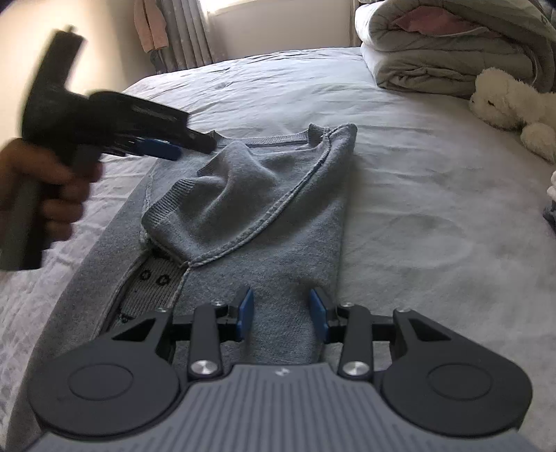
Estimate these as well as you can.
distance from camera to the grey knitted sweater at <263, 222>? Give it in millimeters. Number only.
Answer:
208
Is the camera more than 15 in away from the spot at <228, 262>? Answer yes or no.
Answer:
no
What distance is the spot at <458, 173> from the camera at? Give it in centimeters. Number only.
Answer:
24.2
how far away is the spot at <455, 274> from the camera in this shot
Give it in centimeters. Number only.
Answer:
16.4
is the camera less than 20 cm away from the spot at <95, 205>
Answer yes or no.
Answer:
no
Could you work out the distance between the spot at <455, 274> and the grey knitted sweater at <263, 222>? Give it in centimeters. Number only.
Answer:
15.9
